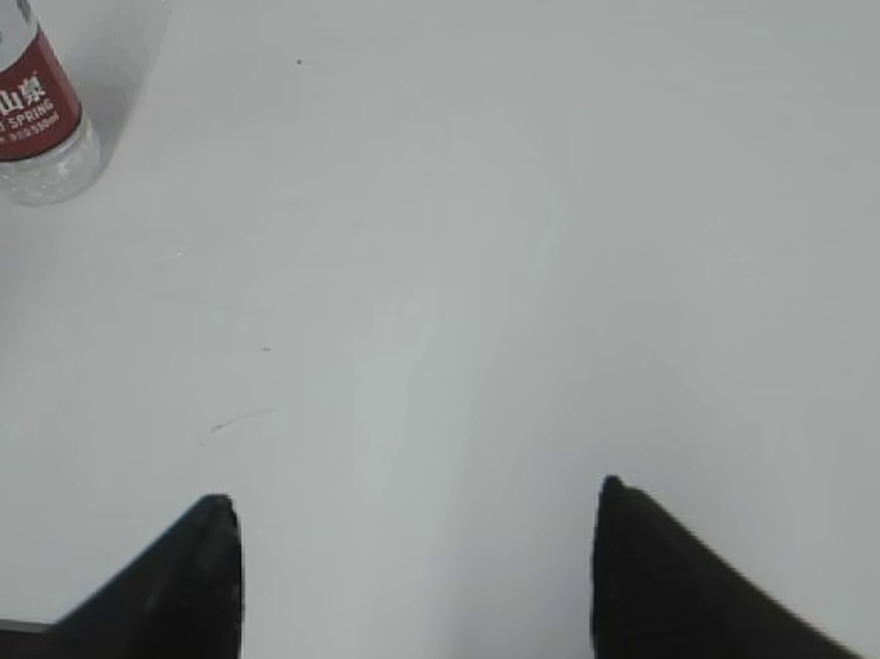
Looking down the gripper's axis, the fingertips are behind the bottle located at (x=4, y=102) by 33.3 centimeters.
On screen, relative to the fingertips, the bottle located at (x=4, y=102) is higher.
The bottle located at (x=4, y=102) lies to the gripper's left.
